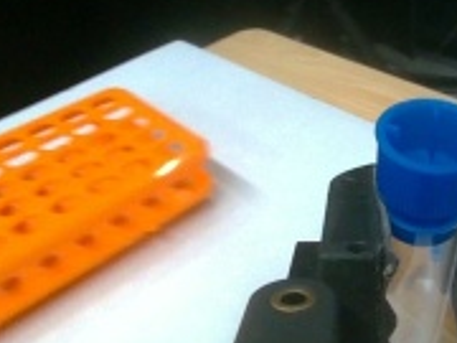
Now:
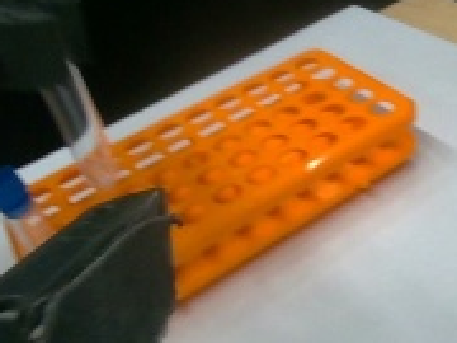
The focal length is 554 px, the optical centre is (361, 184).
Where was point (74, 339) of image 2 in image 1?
on the gripper
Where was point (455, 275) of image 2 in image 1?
[238, 317]
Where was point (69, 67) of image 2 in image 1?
moved
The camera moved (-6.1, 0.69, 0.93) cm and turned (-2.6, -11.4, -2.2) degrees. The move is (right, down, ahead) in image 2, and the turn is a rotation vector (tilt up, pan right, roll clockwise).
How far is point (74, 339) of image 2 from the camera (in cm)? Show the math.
Same point in image 1: it moves with the camera, so can't triangulate
Estimated depth: about 6.3 cm
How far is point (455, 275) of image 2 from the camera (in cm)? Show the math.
Same point in image 1: (238, 317)
Lens distortion: small
Corrected for the turn = (238, 317) rotated by (2.6, 11.4, 2.2) degrees = (346, 285)
Disparity in x = 346 - 455 = -109 px
Pixels from centre = 346 - 361 = -15 px
Depth = (focal length * move right - pixels from centre * move ahead) / disparity = (554 * (-6.1) - (-15) * 0.93) / (-109) = (-3379.4 - (-13.95)) / (-109) = -3365.45 / (-109) = 30.9 cm
